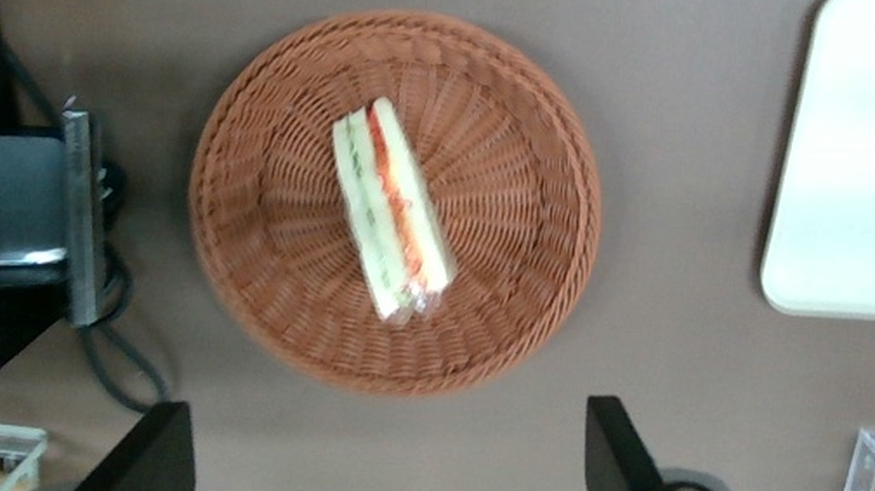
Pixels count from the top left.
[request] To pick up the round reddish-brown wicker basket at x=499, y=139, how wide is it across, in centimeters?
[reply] 29 cm wide.
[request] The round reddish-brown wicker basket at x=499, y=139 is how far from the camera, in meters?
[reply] I'd estimate 0.51 m.
